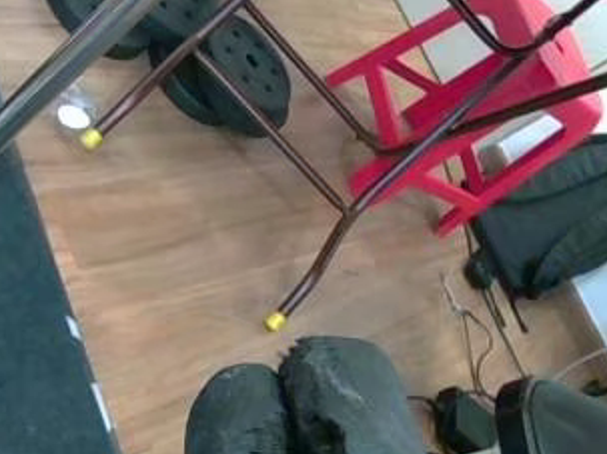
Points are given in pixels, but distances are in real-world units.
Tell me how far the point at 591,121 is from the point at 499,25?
277 mm

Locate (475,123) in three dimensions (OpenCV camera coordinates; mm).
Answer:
(263, -160, 1261)

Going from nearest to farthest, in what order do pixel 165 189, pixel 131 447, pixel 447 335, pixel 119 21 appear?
pixel 119 21 → pixel 131 447 → pixel 165 189 → pixel 447 335

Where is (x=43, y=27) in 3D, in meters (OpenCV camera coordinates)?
(-0.379, -0.294, 1.156)

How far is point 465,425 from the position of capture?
1.448 meters

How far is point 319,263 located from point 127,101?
39.2 cm

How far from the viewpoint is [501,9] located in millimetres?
1443

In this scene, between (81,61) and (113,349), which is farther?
(113,349)

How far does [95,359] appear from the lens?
97.3 cm

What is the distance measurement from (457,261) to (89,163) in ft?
3.188

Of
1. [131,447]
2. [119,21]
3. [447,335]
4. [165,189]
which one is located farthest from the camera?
[447,335]

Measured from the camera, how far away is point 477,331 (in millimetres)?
1744

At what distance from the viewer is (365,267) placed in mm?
1529

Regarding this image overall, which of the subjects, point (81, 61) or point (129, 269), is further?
point (129, 269)

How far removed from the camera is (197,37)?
1225 mm

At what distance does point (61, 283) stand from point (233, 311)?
30.2 cm

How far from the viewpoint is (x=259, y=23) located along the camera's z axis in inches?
54.79

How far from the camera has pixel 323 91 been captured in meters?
1.444

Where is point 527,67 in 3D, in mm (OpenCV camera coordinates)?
(375, -270, 1391)

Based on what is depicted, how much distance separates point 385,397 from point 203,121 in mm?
1276

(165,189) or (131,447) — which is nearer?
(131,447)

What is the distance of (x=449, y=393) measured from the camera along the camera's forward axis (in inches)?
58.47

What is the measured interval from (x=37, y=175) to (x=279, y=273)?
451 mm
